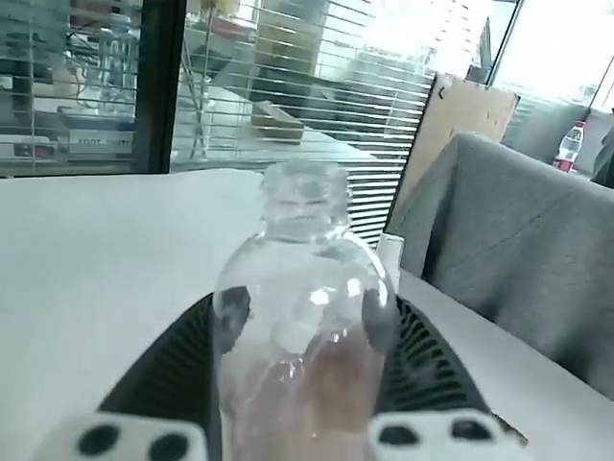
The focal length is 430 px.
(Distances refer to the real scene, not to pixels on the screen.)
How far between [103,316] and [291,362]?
1.065 ft

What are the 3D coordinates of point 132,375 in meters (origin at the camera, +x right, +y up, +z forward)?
(-0.037, -0.029, 0.088)

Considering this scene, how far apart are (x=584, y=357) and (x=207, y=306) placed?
1.558 ft

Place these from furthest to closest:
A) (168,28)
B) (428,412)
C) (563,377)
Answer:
1. (168,28)
2. (563,377)
3. (428,412)

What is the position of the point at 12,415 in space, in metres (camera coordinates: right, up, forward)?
(-0.192, -0.117, 0.272)

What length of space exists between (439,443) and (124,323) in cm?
35.3

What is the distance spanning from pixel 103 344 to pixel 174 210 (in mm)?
259

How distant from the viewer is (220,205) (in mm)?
631

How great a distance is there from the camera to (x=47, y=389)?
0.30 m

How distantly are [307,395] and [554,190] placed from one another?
42.9cm

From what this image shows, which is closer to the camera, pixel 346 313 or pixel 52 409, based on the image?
pixel 346 313

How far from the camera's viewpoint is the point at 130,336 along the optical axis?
0.36 meters

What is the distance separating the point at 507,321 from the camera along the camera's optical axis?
0.51 metres

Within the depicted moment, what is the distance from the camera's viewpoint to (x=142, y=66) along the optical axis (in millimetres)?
693

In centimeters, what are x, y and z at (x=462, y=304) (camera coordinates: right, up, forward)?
(19.0, -9.6, 56.1)

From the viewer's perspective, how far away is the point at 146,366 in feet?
0.29

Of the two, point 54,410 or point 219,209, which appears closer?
point 54,410

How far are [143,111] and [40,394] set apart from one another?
53.8 centimetres

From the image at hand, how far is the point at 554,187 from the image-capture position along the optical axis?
444mm

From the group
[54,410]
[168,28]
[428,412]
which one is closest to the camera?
[428,412]

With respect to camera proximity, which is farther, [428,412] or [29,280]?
[29,280]

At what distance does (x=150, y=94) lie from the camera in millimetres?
714

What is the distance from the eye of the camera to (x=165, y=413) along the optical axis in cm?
8.0
